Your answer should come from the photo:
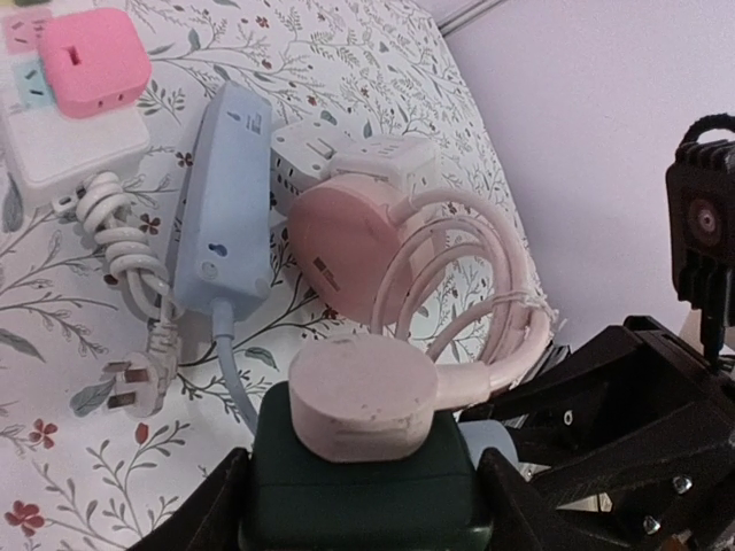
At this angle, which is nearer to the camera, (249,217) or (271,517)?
(271,517)

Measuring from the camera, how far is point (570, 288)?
2.254 feet

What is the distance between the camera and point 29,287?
0.489 feet

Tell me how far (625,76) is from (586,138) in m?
0.148

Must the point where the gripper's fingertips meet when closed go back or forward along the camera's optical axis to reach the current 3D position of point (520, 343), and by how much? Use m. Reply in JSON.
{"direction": "forward", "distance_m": 0.021}

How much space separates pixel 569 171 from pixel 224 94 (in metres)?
0.646

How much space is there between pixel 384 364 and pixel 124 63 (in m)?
0.204

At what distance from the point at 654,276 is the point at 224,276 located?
2.346 ft

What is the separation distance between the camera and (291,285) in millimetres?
275

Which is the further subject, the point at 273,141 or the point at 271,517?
the point at 273,141

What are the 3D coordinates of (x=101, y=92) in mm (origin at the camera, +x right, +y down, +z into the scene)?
(-134, -91, 156)

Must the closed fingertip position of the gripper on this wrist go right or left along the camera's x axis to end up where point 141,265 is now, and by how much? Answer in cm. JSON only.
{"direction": "left", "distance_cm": 11.0}

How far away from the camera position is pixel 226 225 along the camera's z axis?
0.622 ft

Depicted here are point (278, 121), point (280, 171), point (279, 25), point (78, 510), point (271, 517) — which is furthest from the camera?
point (279, 25)

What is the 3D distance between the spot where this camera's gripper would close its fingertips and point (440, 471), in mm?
23

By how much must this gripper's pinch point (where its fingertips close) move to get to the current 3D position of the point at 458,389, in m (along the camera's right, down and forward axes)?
(0.024, -0.022, 0.002)

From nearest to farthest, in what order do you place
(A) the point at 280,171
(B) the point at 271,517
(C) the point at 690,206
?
(B) the point at 271,517 < (C) the point at 690,206 < (A) the point at 280,171

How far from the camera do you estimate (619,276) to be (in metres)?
0.621

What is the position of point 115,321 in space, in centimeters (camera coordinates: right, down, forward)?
(-13.3, 2.8, 18.1)

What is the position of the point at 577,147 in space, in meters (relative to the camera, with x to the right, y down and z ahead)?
(0.401, -0.231, 0.639)

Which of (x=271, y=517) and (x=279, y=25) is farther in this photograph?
(x=279, y=25)

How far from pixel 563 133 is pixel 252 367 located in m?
0.693

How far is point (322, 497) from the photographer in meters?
0.072

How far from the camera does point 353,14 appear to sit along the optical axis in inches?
18.13

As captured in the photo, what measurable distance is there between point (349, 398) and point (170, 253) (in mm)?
179

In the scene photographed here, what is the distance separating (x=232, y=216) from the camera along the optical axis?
194mm

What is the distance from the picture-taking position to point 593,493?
8.6 centimetres
